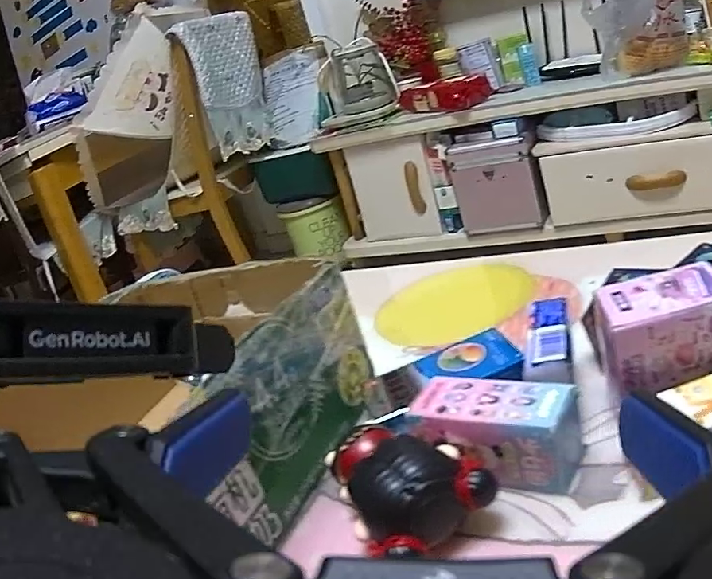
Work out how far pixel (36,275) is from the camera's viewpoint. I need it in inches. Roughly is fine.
60 in
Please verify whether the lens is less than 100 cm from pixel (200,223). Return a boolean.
false
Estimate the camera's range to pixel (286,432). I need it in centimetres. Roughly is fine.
31 cm
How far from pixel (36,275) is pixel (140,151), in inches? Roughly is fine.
18 in
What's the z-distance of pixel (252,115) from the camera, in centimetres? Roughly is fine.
164 cm
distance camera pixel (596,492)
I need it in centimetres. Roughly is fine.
25 cm
